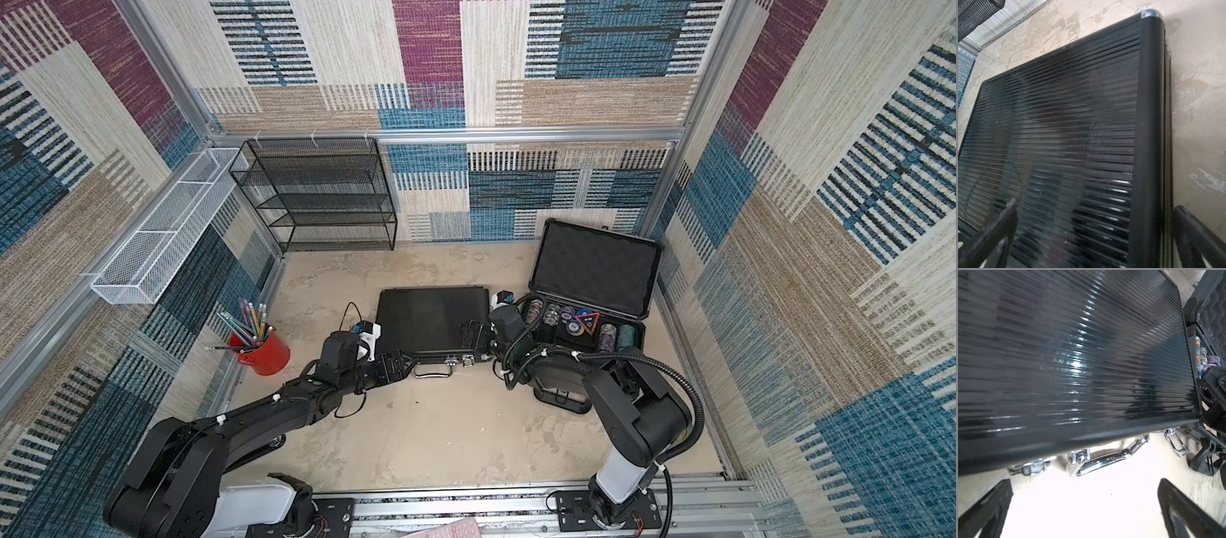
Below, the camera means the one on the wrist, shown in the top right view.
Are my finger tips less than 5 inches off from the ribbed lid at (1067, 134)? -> Yep
